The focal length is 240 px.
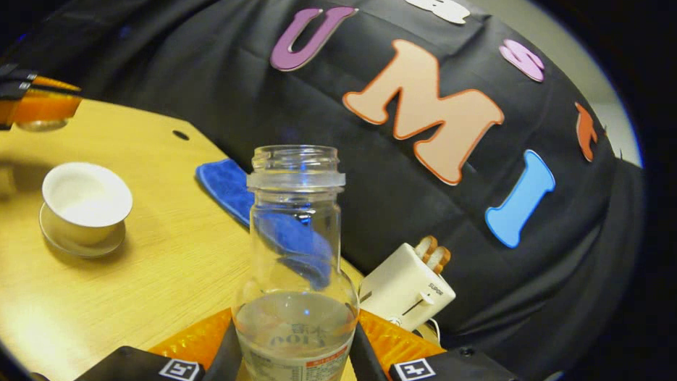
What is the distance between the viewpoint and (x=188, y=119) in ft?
2.248

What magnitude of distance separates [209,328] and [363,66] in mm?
699

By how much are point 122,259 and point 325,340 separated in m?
0.220

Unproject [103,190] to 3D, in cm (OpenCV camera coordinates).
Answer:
(-20.9, -0.7, 12.6)

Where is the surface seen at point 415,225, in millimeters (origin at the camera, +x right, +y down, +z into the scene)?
(202, 98, 572)

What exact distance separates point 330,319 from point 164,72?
102.2cm

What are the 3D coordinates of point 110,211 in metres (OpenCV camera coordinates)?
(-0.187, 0.015, 0.120)

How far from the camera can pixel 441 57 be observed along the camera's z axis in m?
0.535

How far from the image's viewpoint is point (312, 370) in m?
0.074

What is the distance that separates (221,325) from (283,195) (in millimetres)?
94

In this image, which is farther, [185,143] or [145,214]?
[185,143]

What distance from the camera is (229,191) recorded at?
1.446 ft

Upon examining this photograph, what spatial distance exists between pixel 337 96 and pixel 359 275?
0.556 meters

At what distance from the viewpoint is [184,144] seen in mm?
542

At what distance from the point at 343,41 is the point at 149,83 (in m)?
0.752

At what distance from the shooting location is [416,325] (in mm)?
341

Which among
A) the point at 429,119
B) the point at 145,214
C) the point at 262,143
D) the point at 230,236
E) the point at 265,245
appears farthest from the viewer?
the point at 262,143

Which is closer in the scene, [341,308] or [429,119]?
[341,308]

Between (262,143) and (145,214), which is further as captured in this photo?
(262,143)

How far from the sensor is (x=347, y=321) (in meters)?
0.092

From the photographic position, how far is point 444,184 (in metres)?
0.554

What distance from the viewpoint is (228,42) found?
614 millimetres

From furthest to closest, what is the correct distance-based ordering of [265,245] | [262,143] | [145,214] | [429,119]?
[262,143], [429,119], [145,214], [265,245]
